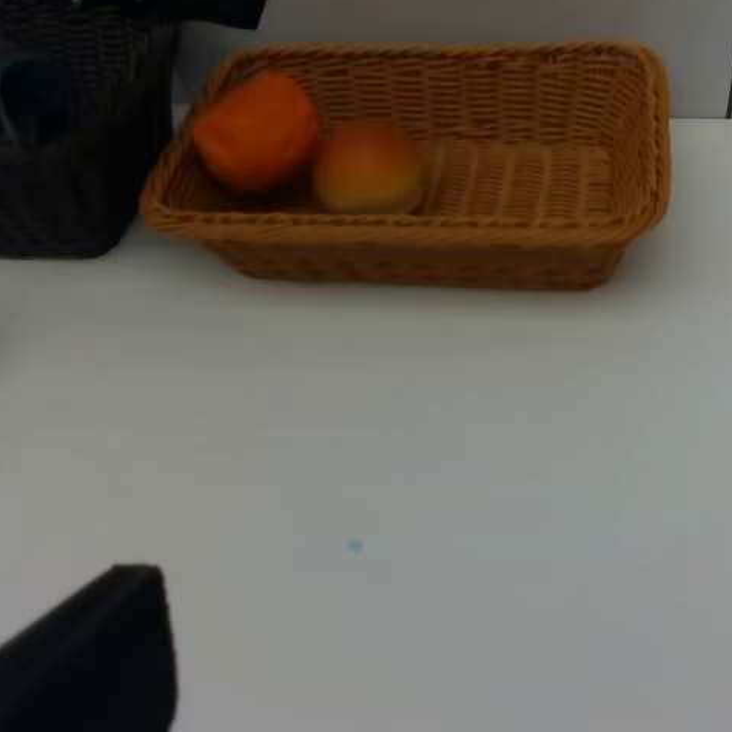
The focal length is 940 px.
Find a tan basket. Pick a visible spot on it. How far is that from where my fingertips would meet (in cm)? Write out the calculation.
Where the fingertips would meet: pixel (513, 599), depth ≈ 12.0 cm
Tan basket: pixel (543, 137), depth ≈ 66.1 cm
Forward = object depth − fingertip depth = 66.1 − 12.0 = 54.1 cm
Right of the fingertips ≈ 3.2 cm
Down from the fingertips ≈ -19.0 cm
Distance = √(forward² + right² + down²) = √(54.1² + 3.2² + (-19.0)²) = 57.4 cm
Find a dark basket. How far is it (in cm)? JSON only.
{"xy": [67, 196], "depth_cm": 55.8}
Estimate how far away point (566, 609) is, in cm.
41.9
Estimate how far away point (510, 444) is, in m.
0.486
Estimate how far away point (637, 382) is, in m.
0.513
